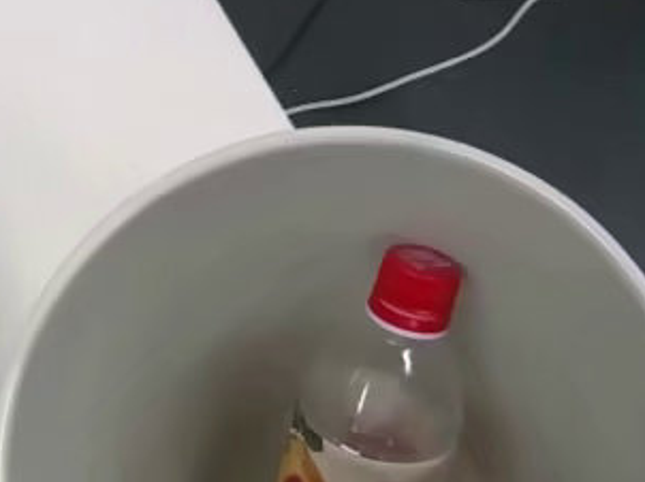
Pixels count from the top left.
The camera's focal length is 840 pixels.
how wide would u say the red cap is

3.0 centimetres.

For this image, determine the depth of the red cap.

30.8 centimetres.

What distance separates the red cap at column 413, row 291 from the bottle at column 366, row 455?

6.5 centimetres.

